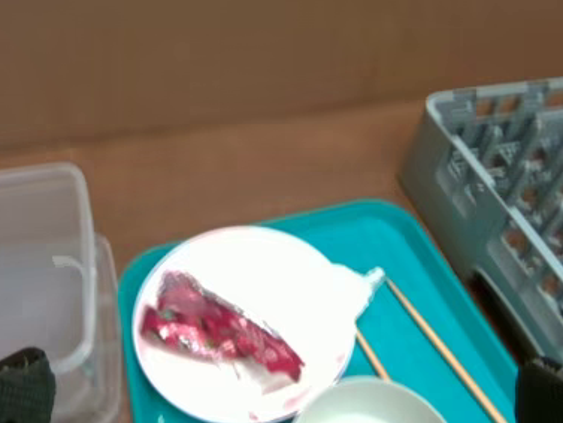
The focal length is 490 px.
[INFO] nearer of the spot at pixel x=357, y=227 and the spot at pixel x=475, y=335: spot at pixel x=475, y=335
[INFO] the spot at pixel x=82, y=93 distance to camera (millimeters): 524
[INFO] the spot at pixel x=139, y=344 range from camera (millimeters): 387
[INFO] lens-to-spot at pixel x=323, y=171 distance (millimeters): 567
